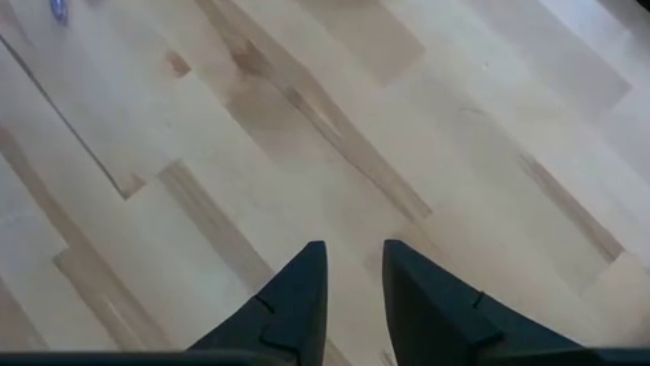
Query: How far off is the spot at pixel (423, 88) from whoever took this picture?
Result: 11.6 inches.
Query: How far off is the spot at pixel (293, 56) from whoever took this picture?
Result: 11.8 inches.
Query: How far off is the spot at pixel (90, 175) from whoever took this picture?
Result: 11.0 inches.
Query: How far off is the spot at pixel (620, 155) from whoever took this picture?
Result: 11.3 inches.
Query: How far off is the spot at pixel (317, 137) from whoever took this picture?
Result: 11.3 inches.
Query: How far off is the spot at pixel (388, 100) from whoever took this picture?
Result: 11.5 inches.
